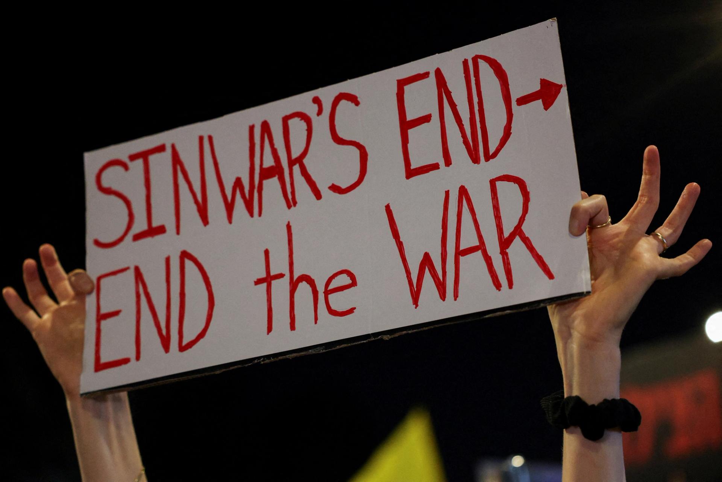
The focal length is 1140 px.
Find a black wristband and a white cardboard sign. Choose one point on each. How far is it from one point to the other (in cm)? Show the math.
Black wristband: pixel (590, 415), depth ≈ 94.5 cm
White cardboard sign: pixel (334, 215), depth ≈ 102.8 cm
Gap in the image plane ≈ 27.2 cm
Depth gap = 102.8 − 94.5 = 8.3 cm
Distance = √(gap in the image plane² + depth gap²) = √(27.2² + 8.3²) = 28.4 cm
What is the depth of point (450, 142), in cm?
100.7
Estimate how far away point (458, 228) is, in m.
0.97
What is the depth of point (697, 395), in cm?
127.0
